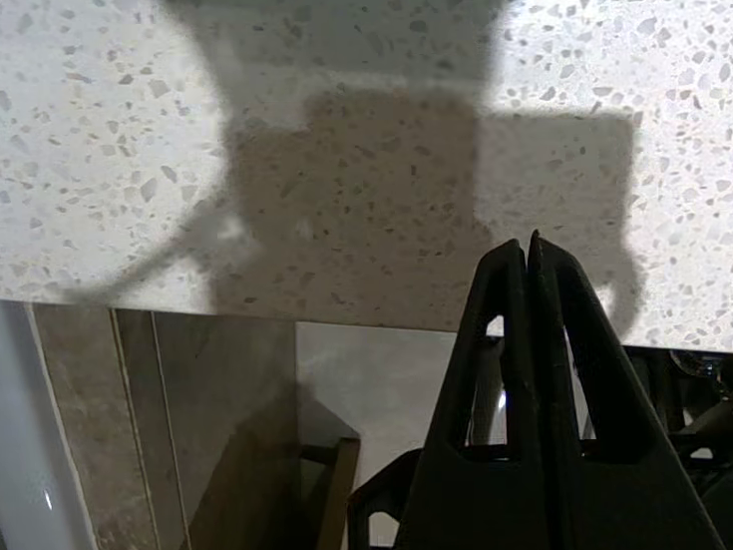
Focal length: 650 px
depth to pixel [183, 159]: 20.3 cm
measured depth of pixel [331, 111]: 19.0 cm
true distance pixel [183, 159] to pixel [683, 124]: 14.6 cm
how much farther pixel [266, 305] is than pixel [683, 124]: 4.6 cm
